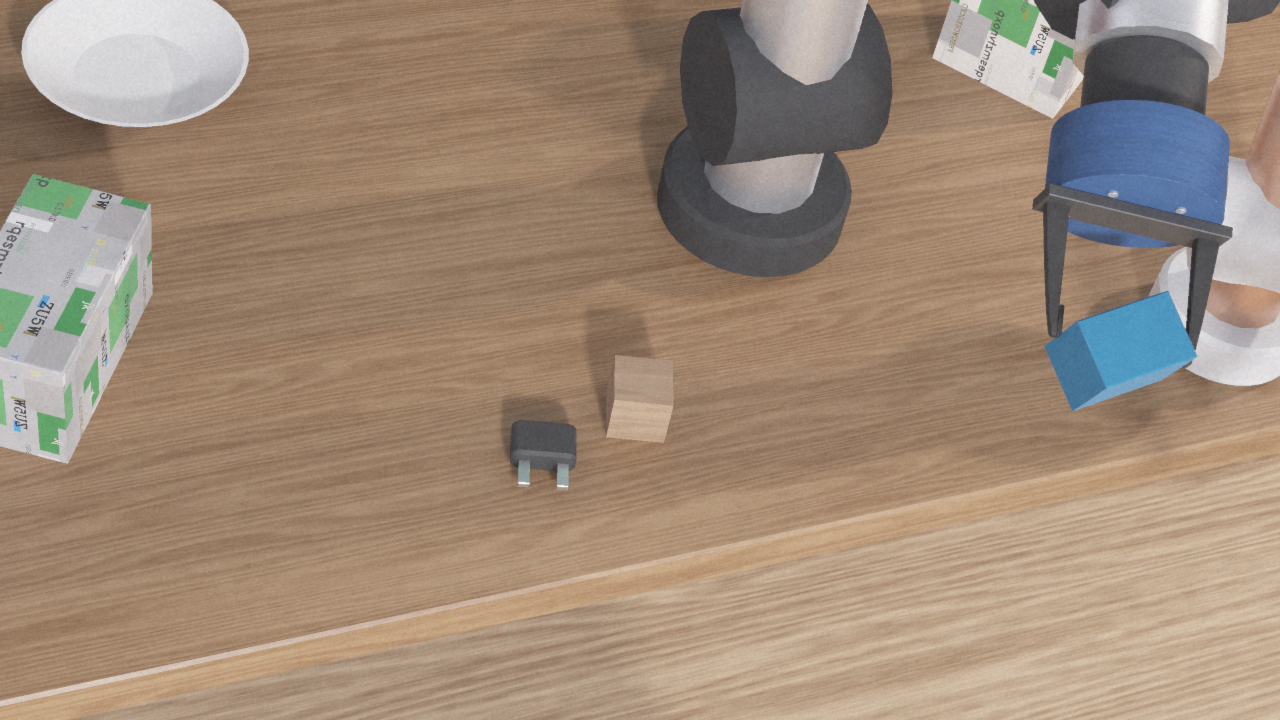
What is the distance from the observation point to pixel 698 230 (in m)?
1.381

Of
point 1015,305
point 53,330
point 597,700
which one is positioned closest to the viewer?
point 53,330

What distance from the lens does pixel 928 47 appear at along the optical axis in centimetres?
157.5

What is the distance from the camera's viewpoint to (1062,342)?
40.12 inches

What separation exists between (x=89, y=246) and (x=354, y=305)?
0.565ft

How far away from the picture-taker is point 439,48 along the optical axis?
1.494m

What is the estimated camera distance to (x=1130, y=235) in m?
1.070

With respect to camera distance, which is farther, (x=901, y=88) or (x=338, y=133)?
(x=901, y=88)

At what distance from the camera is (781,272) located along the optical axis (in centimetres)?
139.3

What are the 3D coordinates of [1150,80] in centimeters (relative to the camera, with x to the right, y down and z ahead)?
(23.9, -13.1, 103.5)

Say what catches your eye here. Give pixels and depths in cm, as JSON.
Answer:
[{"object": "plug", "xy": [543, 450], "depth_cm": 125.7}]

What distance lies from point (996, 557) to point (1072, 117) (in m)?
1.078

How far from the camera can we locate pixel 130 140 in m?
1.392

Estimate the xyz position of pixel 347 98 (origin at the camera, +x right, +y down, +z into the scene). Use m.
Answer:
(-0.192, -0.171, 1.447)

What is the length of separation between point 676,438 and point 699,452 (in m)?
0.016

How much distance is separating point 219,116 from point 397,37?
0.144 m

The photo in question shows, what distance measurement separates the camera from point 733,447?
4.272 feet

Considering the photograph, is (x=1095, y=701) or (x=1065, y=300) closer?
(x=1065, y=300)
